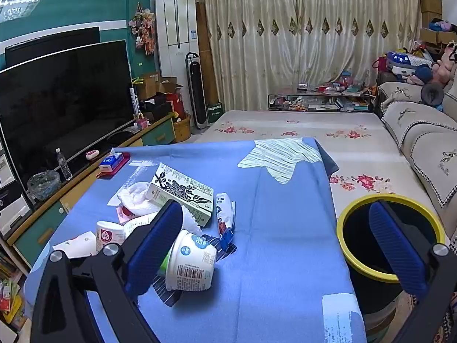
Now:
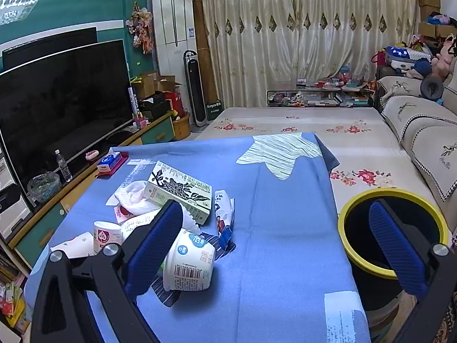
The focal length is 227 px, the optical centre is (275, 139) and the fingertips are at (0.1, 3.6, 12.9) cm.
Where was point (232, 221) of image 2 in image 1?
[233, 224]
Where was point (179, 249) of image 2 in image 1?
[182, 250]
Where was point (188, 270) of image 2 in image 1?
[191, 270]
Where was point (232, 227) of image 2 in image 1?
[233, 229]
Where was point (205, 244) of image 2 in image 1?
[207, 245]
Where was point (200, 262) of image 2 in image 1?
[202, 263]
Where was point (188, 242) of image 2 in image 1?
[191, 243]
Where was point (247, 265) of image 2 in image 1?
[247, 266]
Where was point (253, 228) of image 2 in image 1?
[253, 231]
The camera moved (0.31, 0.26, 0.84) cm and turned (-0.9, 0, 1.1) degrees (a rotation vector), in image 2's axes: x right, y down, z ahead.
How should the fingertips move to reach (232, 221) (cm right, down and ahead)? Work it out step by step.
Match in image 1: (233, 224)
Lens distortion: small
With the camera's turn undone = (233, 224) rotated by (0.9, 0, -1.1) degrees = (235, 221)
Parallax in x = 235 - 232 = 3 px, too small to triangulate
Depth ≈ 35.2 cm
Right of the camera ≈ -7.1 cm
Down from the camera ≈ 13.6 cm
Offset = (right, down, depth) - fingertips = (-7.1, 13.6, 35.2) - (0.1, 3.6, 12.9) = (-7.2, 10.0, 22.3) cm
If I closed now, would that point be between the fingertips? no
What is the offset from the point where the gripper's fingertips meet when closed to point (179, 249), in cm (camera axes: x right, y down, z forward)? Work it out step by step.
Match in image 1: (182, 250)
Lens distortion: too large to triangulate
Depth ≈ 22.2 cm
Right of the camera ≈ -11.0 cm
Down from the camera ≈ 12.7 cm
Offset = (right, down, depth) - fingertips = (-11.0, 12.7, 22.2) - (0.1, 3.6, 12.9) = (-11.1, 9.1, 9.3) cm
If I closed now, would that point be between the fingertips? no
